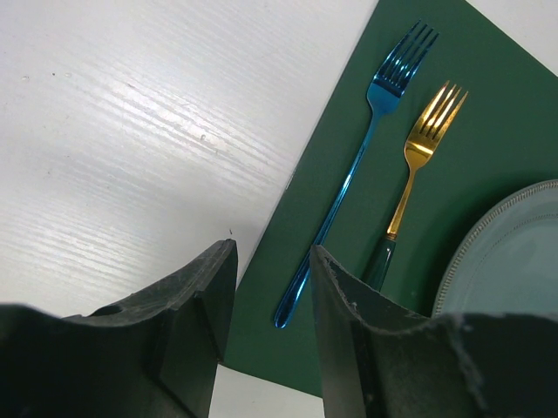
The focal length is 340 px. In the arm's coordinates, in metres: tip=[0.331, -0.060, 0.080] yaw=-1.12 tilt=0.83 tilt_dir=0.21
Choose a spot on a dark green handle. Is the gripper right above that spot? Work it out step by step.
Dark green handle: at (375, 274)
Going straight down, the gripper lands at: (248, 227)
Error right in the picture ≈ 0.086 m
Error up in the picture ≈ -0.035 m
Picture right, in the arm's axes = (cos(yaw), sin(yaw)) = (cos(-1.12), sin(-1.12)) = (0.436, -0.900)
Picture up, in the arm's axes = (-sin(yaw), cos(yaw)) = (0.900, 0.436)
Move = error right * picture right + error up * picture up = 0.086 * (0.436, -0.900) + (-0.035) * (0.900, 0.436) = (0.006, -0.093) m
Goal = tip + move = (0.331, -0.060) + (0.006, -0.093) = (0.337, -0.153) m
Length of the move = sqrt(0.006^2 + (-0.093)^2) = 0.093 m
Lined up (within 0.02 m)? 0.093 >= 0.02, so no
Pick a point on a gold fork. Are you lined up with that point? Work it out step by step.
Gold fork: at (434, 121)
Going straight down, the gripper lands at: (248, 227)
Error right in the picture ≈ 0.127 m
Error up in the picture ≈ 0.071 m
Picture right, in the arm's axes = (cos(yaw), sin(yaw)) = (cos(-1.12), sin(-1.12)) = (0.436, -0.900)
Picture up, in the arm's axes = (-sin(yaw), cos(yaw)) = (0.900, 0.436)
Move = error right * picture right + error up * picture up = 0.127 * (0.436, -0.900) + 0.071 * (0.900, 0.436) = (0.119, -0.083) m
Goal = tip + move = (0.331, -0.060) + (0.119, -0.083) = (0.450, -0.143) m
Length of the move = sqrt(0.119^2 + (-0.083)^2) = 0.145 m
Lined up (within 0.02 m)? 0.145 >= 0.02, so no
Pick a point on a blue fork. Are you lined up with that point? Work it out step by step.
Blue fork: at (396, 71)
Going straight down, the gripper lands at: (248, 227)
Error right in the picture ≈ 0.096 m
Error up in the picture ≈ 0.101 m
Picture right, in the arm's axes = (cos(yaw), sin(yaw)) = (cos(-1.12), sin(-1.12)) = (0.436, -0.900)
Picture up, in the arm's axes = (-sin(yaw), cos(yaw)) = (0.900, 0.436)
Move = error right * picture right + error up * picture up = 0.096 * (0.436, -0.900) + 0.101 * (0.900, 0.436) = (0.133, -0.042) m
Goal = tip + move = (0.331, -0.060) + (0.133, -0.042) = (0.464, -0.102) m
Length of the move = sqrt(0.133^2 + (-0.042)^2) = 0.139 m
Lined up (within 0.02 m)? 0.139 >= 0.02, so no
